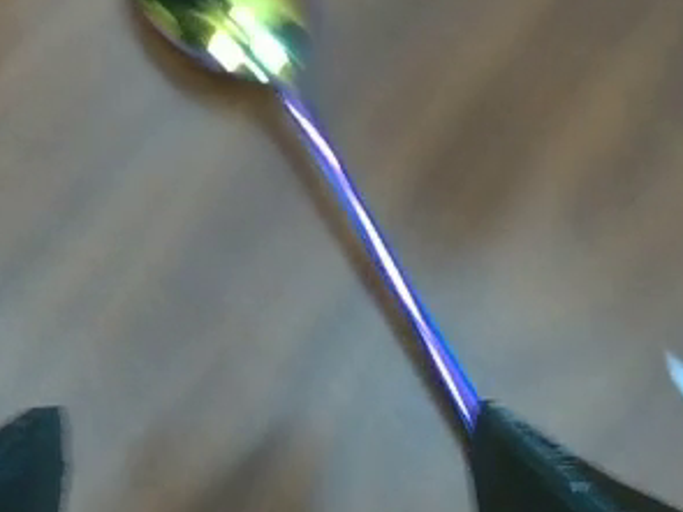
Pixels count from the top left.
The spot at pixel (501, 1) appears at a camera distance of 24.1 cm.
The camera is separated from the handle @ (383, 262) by 21.9 cm.
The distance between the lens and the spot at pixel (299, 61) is 22.3 cm.
